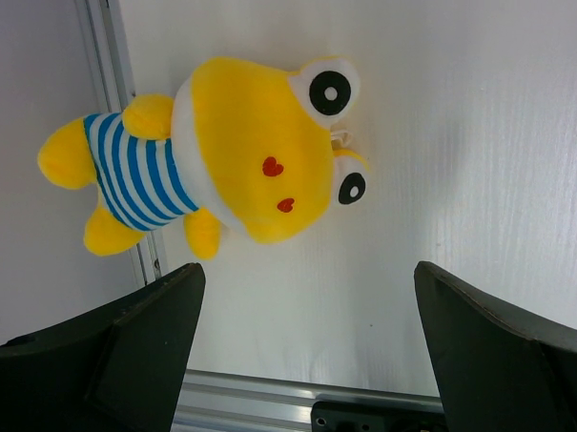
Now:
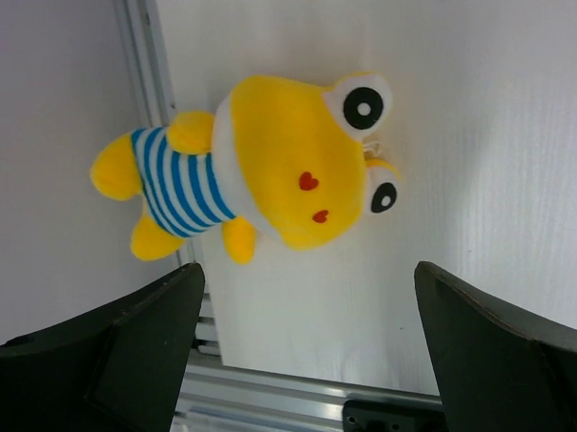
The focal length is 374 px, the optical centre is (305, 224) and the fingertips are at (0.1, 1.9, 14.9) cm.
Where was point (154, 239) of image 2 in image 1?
[111, 233]
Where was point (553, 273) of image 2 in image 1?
[519, 265]
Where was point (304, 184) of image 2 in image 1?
[269, 170]
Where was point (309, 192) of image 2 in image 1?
[274, 178]
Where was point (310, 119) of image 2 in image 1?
[275, 103]
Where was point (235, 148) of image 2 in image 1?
[196, 132]
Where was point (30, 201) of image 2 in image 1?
out of view
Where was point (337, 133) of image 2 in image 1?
[303, 118]
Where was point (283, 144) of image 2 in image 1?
[247, 128]
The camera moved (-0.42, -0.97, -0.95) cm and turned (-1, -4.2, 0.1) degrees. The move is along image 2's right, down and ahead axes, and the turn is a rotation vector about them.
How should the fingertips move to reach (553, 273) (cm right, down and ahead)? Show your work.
Same point in image 1: (519, 265)
Lens distortion: small
Corrected for the turn = (519, 265) rotated by (1, 4.2, -0.1) degrees = (557, 260)
Parallax in y = 260 - 273 = -13 px
Pixels from centre = 260 - 224 = 36 px
Depth = (focal length × move down - pixels from centre × move ahead) / parallax = (374 × (-0.97) - 36 × (-0.95)) / (-13) = (-362.78 - (-34.2)) / (-13) = -328.58 / (-13) = 25.3 cm
Right of the camera ≈ 17.0 cm
Down from the camera ≈ 3.3 cm
From the fingertips = (right, down, depth) - fingertips = (17.0, 3.3, 25.3) - (0.1, 1.9, 14.9) = (16.9, 1.4, 10.4) cm
If I closed now, would that point be between the fingertips? no
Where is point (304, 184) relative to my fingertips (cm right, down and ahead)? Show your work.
Same point in image 1: (269, 170)
Lens distortion: small
Corrected for the turn = (269, 170) rotated by (1, 4.2, -0.1) degrees = (296, 164)
Parallax in y = 164 - 184 = -20 px
Pixels from centre = 164 - 224 = -60 px
Depth = (focal length × move down - pixels from centre × move ahead) / parallax = (374 × (-0.97) - (-60) × (-0.95)) / (-20) = (-362.78 - 57) / (-20) = -419.78 / (-20) = 21.0 cm
Right of the camera = (x - centre x) × depth / focal length = (304 - 305) × 21.0 / 374 = -0.1 cm
Down from the camera = (y - centre y) × depth / focal length = (184 - 224) × 21.0 / 374 = -2.2 cm
From the fingertips = (right, down, depth) - fingertips = (-0.1, -2.2, 21.0) - (0.1, 1.9, 14.9) = (-0.2, -4.1, 6.1) cm
If I closed now, would that point be between the fingertips? no
